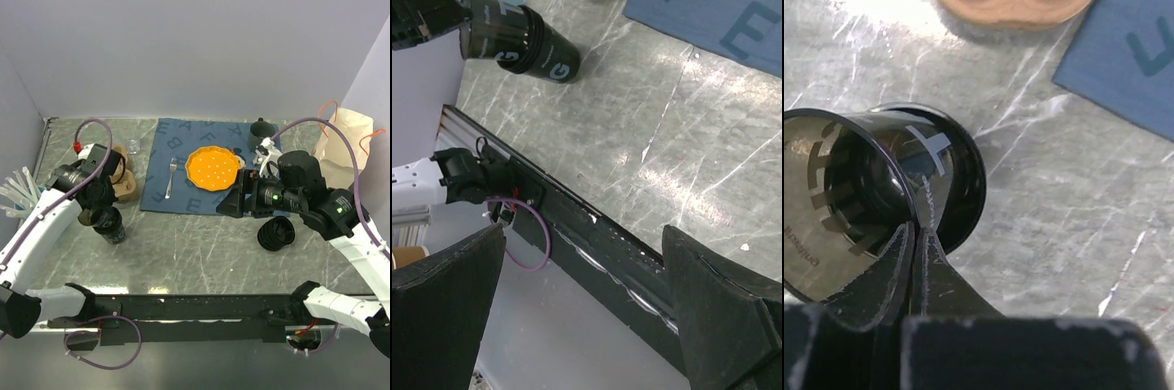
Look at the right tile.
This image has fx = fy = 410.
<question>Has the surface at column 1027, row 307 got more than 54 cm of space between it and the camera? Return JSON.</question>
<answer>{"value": false}</answer>
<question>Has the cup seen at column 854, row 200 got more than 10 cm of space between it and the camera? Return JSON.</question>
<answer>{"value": true}</answer>
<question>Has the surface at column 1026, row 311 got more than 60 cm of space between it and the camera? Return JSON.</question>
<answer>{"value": false}</answer>
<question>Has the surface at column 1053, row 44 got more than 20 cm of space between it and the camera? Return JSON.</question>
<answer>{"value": true}</answer>
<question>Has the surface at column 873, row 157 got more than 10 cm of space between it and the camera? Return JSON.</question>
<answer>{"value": true}</answer>
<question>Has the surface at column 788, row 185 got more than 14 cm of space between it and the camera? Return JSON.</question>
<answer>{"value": true}</answer>
